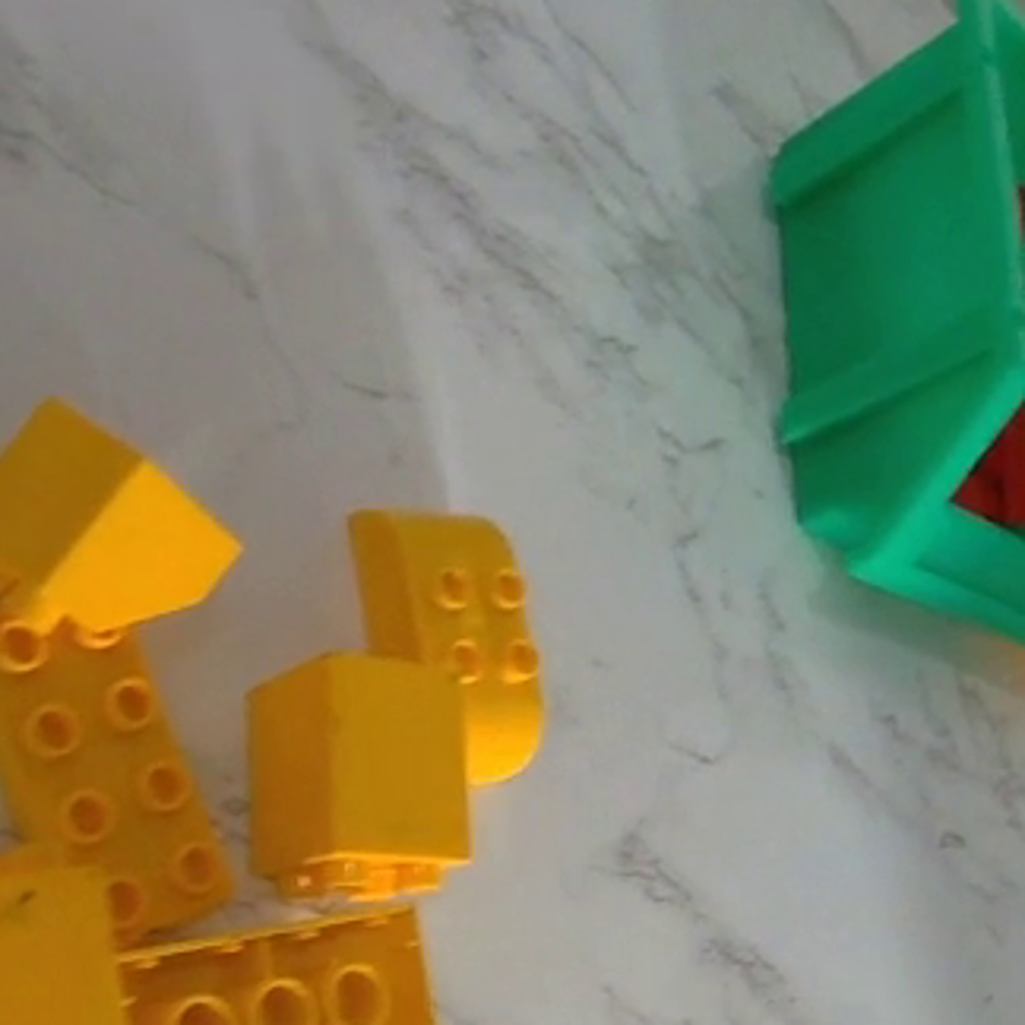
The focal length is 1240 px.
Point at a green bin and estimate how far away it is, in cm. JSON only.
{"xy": [931, 317], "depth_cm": 35.4}
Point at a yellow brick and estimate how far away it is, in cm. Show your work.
Pixel: (80, 533)
Endpoints: (27, 621), (153, 462)
Size in the image = sqrt((153 - 27)**2 + (621 - 462)**2) = 203 px
Physical size ~ 3.4 cm
Depth = focal length * physical size / size in the image = 1240 * 3.4 / 203 = 20.8 cm
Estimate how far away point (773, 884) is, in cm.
33.7
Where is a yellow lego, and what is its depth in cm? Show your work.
Pixel: (438, 574)
Endpoints: (431, 518), (477, 783)
Size in the image = sqrt((477 - 431)**2 + (783 - 518)**2) = 269 px
Physical size ~ 5.9 cm
Depth = focal length * physical size / size in the image = 1240 * 5.9 / 269 = 27.2 cm
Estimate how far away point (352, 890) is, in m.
0.242
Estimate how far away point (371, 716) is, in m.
0.232
